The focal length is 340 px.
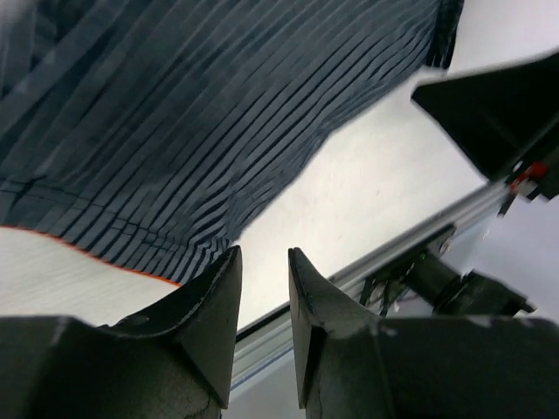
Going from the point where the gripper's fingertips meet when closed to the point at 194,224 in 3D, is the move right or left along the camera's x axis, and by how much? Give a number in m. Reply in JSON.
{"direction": "left", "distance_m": 0.045}

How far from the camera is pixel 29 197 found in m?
0.145

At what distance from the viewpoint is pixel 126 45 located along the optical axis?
5.33 inches

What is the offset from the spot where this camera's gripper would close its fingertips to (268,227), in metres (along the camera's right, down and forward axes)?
(-0.002, -0.007, 0.112)

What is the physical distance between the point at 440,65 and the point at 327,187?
0.119 metres

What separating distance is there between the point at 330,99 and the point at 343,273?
229mm

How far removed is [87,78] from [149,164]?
0.047 meters

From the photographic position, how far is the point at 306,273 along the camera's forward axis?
0.355ft

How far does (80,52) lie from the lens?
0.128 meters

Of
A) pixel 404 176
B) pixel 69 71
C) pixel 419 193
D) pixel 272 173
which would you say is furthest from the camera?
pixel 419 193

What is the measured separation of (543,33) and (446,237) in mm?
285

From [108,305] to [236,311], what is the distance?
118mm

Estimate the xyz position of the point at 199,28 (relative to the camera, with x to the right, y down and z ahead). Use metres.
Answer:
(-0.034, -0.080, 0.147)

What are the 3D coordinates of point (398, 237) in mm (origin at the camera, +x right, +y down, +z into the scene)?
(152, 31, 431)

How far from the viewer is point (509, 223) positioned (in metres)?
0.675

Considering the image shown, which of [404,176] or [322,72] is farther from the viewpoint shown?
[404,176]

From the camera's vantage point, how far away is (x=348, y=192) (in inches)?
11.90

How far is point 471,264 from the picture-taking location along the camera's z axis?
764mm

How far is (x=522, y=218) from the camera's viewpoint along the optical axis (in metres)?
0.651

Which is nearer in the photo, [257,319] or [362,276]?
[257,319]

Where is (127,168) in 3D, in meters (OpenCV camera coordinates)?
(-0.072, -0.021, 0.164)

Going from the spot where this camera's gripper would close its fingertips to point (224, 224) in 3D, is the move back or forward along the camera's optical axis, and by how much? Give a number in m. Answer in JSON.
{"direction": "forward", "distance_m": 0.072}

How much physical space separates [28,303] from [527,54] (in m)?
0.495

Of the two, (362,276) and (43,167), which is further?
(362,276)

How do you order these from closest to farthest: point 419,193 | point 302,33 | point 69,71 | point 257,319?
point 69,71 < point 302,33 < point 257,319 < point 419,193

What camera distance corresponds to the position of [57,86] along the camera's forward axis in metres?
0.130

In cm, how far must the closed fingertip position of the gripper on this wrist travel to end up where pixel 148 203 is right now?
7.4
